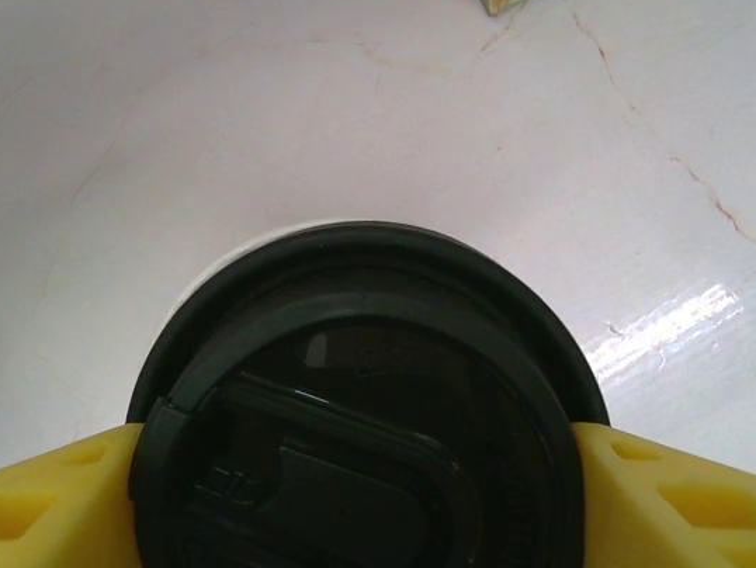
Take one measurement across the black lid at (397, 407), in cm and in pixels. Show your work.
True size ~ 8.2 cm
Edges: (131, 407), (603, 407)
Size in the image = 603 - 131 = 472 px
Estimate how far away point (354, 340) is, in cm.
8.5
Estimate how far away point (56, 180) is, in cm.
21.8
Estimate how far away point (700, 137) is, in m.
0.203
